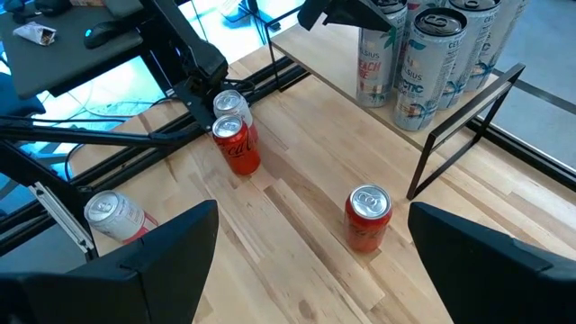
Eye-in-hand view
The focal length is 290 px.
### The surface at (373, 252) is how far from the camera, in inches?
18.8

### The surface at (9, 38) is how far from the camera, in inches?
37.3

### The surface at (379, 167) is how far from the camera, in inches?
22.4

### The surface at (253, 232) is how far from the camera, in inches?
20.7

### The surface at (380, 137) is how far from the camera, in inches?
24.1

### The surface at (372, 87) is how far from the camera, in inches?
17.1

